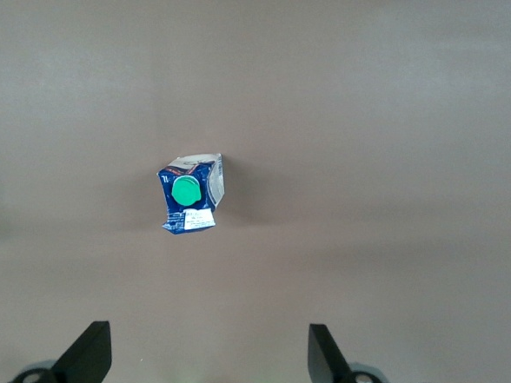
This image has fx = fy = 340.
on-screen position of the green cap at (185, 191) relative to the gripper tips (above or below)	Above
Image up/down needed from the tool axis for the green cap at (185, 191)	Up
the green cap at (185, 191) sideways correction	0.043 m to the left
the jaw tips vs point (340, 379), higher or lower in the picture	Higher
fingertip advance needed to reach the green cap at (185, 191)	0.224 m
